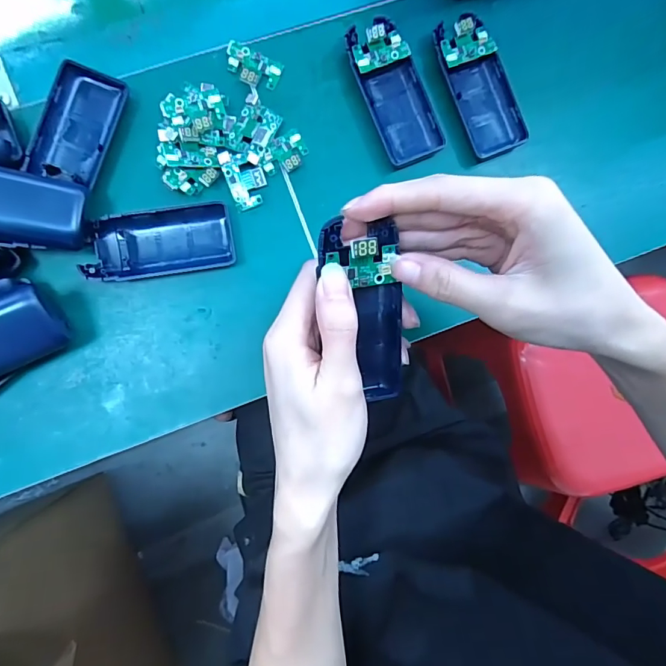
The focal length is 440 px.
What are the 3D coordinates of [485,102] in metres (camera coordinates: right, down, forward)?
(0.116, -0.176, 0.339)

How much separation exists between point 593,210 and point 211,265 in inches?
11.87

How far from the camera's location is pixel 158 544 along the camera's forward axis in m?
1.042

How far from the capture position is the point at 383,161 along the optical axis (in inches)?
13.05

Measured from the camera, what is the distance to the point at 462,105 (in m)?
0.341

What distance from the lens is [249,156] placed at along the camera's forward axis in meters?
0.315

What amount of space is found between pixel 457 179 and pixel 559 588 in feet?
0.876

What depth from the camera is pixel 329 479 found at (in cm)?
22.2

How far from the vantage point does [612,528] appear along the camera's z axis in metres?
0.873

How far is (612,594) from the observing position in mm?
267

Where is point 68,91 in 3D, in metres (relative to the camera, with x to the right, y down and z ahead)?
(-0.181, -0.165, 0.305)

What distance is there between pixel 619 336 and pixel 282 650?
25.9 cm

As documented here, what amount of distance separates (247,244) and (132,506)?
93.7 cm

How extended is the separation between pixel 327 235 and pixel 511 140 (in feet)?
0.690

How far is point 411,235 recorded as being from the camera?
23.6 centimetres

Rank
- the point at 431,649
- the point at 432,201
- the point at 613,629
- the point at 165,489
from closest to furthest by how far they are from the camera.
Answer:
1. the point at 432,201
2. the point at 613,629
3. the point at 431,649
4. the point at 165,489

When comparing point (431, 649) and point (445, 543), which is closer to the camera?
point (431, 649)

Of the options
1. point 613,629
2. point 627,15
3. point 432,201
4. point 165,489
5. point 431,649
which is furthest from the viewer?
point 165,489

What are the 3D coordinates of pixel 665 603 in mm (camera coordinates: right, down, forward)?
(188, 153, 250)

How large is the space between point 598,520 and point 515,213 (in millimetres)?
1042

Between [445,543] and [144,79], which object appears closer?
[144,79]

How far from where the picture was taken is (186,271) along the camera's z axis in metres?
0.320

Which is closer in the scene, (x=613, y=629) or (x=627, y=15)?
(x=613, y=629)
